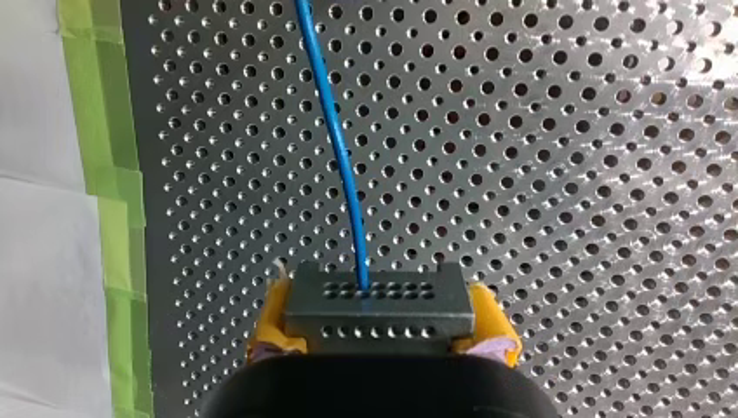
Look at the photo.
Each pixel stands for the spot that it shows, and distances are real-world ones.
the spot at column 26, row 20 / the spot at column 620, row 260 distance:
0.454 m.
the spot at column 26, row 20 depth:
0.383 m.
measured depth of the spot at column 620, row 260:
0.352 m.
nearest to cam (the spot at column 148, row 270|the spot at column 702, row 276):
The spot at column 702, row 276.
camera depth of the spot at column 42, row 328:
0.493 m.
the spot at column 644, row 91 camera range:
0.315 m.
